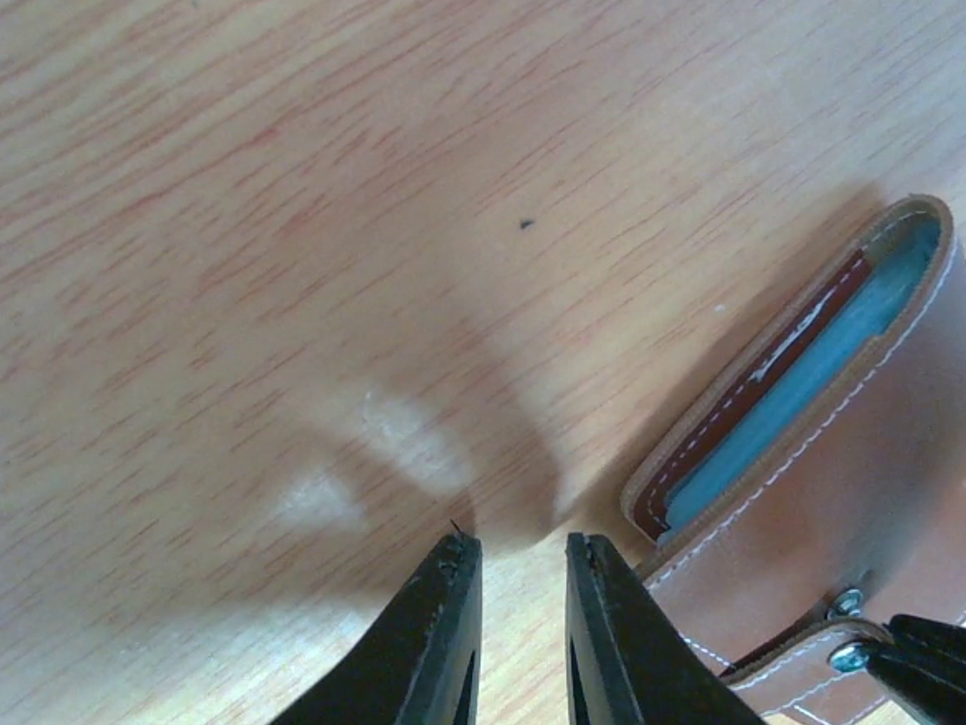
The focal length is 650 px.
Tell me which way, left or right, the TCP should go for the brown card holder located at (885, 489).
Right.
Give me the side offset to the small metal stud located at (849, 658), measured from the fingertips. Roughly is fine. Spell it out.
Right by sixty millimetres.
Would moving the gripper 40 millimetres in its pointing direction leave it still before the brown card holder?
No.
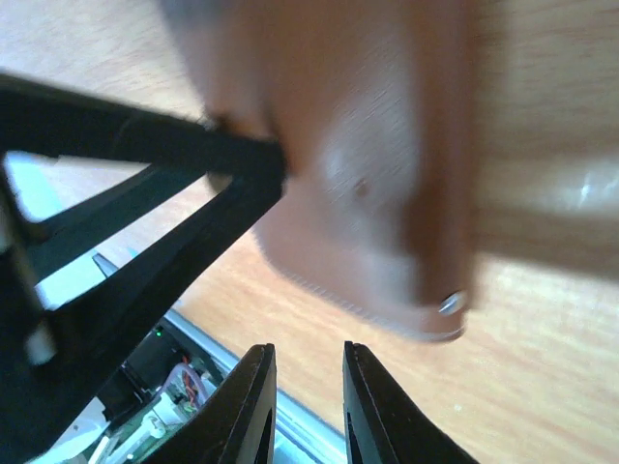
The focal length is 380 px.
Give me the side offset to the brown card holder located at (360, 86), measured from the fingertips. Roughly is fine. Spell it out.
Right by ten millimetres.
